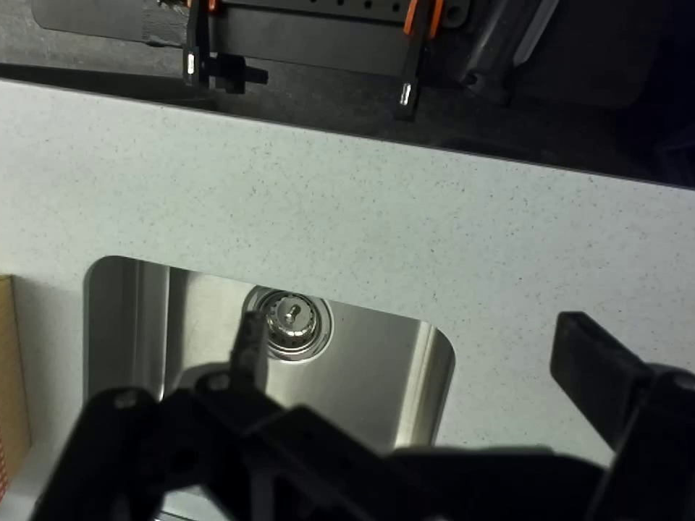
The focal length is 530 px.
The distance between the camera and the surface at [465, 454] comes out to 4 in.
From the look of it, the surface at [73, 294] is 21 in from the camera.
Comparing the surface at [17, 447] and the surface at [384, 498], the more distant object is the surface at [17, 447].
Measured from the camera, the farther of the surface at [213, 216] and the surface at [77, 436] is the surface at [213, 216].
